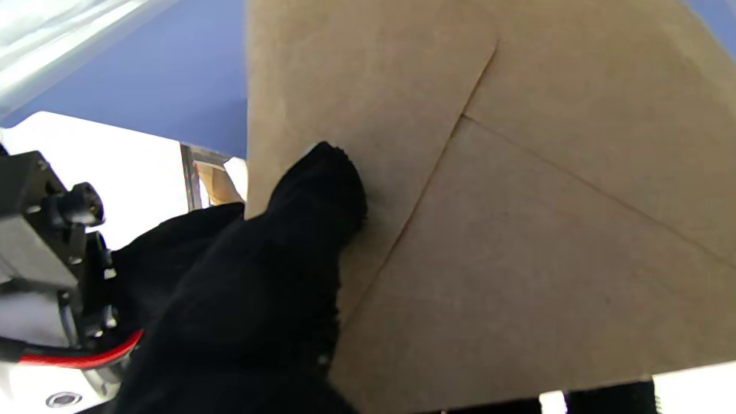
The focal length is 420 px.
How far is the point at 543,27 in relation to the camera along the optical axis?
11.2 centimetres

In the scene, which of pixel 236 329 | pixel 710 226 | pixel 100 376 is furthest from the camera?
pixel 100 376

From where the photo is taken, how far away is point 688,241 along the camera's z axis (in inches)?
3.46

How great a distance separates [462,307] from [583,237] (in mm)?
33

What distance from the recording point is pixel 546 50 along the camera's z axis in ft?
0.360

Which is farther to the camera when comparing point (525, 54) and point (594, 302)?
point (525, 54)

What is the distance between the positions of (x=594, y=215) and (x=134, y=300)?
182 millimetres

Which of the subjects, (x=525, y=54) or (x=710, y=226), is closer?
(x=710, y=226)

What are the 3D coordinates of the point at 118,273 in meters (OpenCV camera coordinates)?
(-0.110, 0.029, 0.192)

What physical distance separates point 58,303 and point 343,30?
0.463 ft

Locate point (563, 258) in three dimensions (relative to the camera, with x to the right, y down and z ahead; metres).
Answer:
(0.046, 0.012, 0.094)

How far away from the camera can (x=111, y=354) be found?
171 millimetres

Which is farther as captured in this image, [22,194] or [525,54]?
[22,194]

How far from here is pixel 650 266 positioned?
88 millimetres

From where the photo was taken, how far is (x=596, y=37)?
107 millimetres

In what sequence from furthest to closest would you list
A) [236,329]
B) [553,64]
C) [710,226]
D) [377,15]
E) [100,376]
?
[100,376]
[377,15]
[553,64]
[710,226]
[236,329]

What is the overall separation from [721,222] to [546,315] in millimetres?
44

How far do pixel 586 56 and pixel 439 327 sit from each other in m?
0.080

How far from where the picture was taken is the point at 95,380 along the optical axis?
17.2 cm

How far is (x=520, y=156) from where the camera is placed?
104 mm

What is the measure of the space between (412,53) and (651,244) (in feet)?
0.262

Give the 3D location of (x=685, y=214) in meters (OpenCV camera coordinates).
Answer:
(0.072, 0.002, 0.089)

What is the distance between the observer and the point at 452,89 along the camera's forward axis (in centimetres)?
11.3
